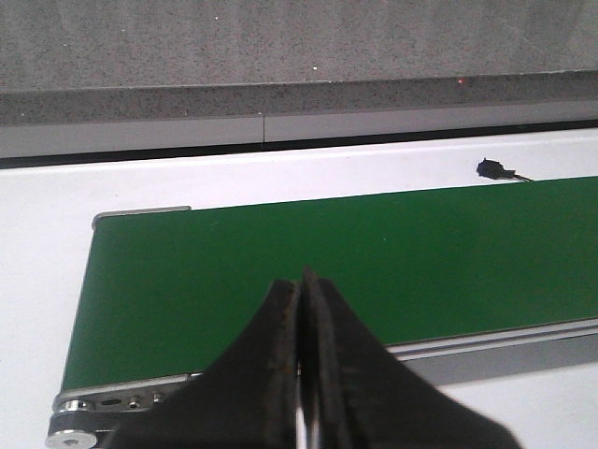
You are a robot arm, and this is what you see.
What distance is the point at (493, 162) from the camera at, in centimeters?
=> 56.3 cm.
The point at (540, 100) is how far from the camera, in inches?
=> It's roughly 23.9 in from the lens.
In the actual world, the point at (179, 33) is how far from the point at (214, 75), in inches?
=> Roughly 4.9 in.
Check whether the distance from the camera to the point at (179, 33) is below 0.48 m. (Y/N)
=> N
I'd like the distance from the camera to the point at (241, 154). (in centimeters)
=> 57.3 cm, roughly.
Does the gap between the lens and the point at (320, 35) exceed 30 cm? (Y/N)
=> Y
